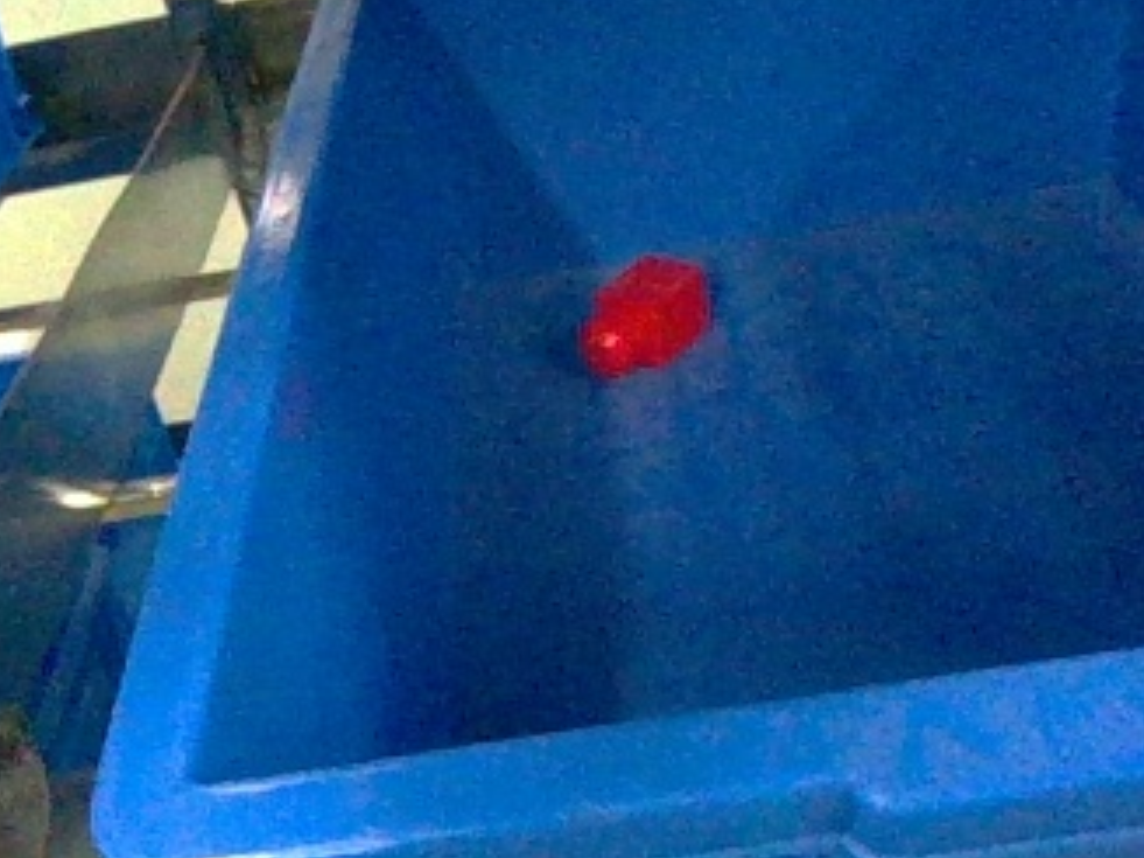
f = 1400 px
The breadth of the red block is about 5 cm.
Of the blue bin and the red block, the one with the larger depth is the red block.
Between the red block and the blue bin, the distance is 42 cm.
